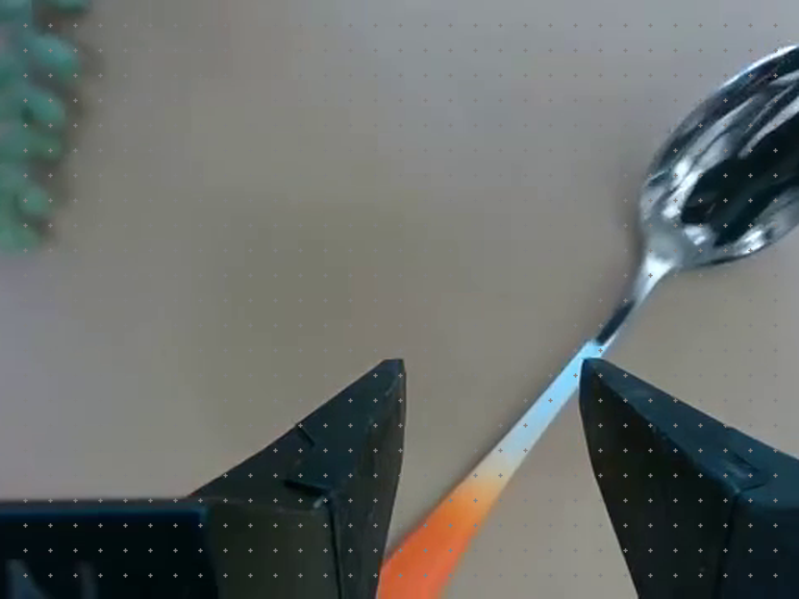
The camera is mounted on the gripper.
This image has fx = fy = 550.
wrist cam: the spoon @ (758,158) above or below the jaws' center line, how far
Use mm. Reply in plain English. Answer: Around 43 mm up, I think.
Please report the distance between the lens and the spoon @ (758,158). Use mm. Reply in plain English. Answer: The depth is 121 mm.
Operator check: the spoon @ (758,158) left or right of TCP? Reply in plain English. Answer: Right.
